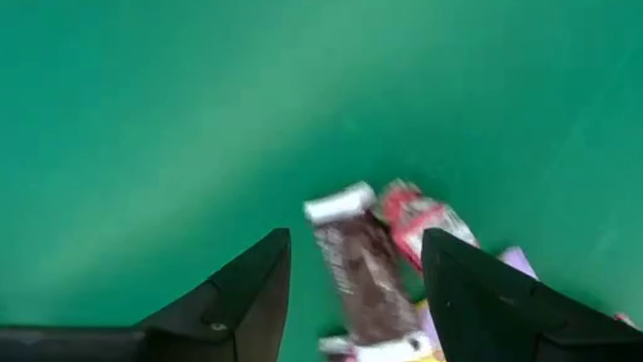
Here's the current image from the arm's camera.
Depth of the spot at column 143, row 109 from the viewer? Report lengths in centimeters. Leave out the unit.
18.7
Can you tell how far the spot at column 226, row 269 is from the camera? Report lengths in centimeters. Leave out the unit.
7.8
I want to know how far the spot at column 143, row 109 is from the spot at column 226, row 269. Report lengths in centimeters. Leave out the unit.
13.6
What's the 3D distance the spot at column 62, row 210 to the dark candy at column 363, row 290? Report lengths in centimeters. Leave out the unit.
14.9
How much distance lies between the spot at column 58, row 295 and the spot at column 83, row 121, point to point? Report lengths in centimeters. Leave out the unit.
8.8
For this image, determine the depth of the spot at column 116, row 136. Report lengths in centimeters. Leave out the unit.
18.8
